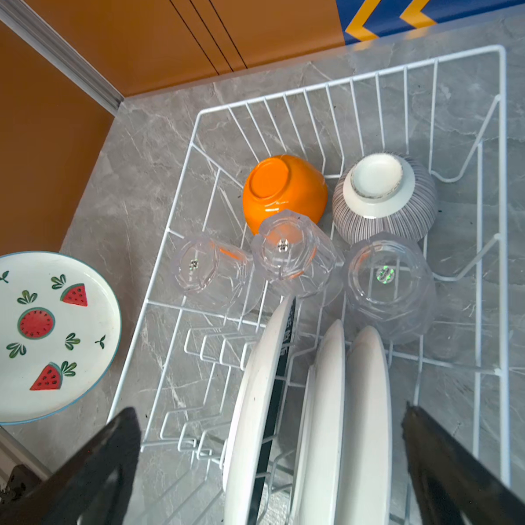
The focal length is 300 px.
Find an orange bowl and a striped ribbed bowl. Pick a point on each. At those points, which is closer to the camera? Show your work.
Orange bowl: pixel (285, 185), depth: about 34.2 cm
Striped ribbed bowl: pixel (384, 196), depth: about 28.2 cm
Depths: 28.2 < 34.2
Closer: striped ribbed bowl
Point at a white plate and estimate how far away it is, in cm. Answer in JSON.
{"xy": [41, 286], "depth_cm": 41.7}
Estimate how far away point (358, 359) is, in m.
0.201
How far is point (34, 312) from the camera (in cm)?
40.7
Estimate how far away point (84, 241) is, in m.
0.628
